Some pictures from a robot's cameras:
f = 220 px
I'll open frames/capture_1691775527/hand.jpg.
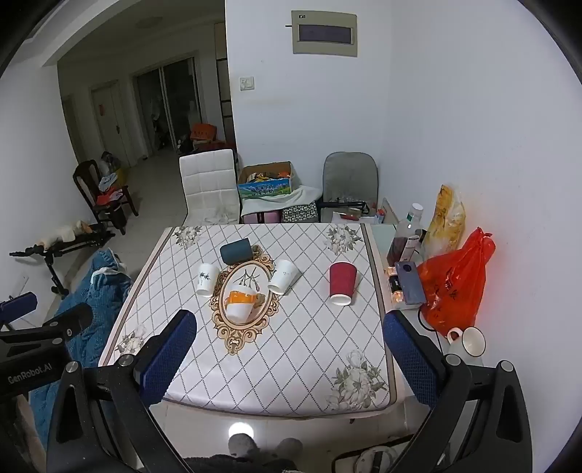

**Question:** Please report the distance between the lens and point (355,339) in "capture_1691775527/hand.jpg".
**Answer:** About 0.560 m

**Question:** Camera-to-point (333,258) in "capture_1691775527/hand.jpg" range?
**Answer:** About 0.788 m

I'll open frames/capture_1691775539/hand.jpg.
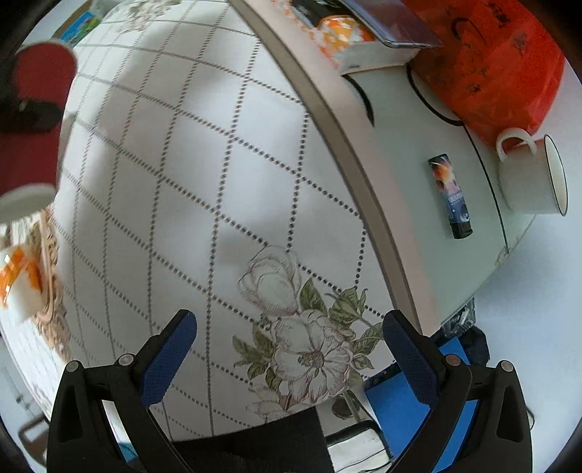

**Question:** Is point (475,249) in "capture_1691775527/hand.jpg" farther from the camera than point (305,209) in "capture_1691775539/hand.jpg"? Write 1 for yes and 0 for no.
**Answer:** 1

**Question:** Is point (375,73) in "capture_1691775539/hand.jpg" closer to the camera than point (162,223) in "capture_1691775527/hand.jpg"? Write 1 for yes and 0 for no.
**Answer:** 1

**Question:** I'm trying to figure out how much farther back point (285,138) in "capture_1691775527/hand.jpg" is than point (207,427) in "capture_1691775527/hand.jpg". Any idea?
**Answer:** About 0.533 m

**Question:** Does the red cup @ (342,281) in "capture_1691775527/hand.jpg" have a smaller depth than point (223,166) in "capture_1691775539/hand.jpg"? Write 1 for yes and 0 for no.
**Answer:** 0

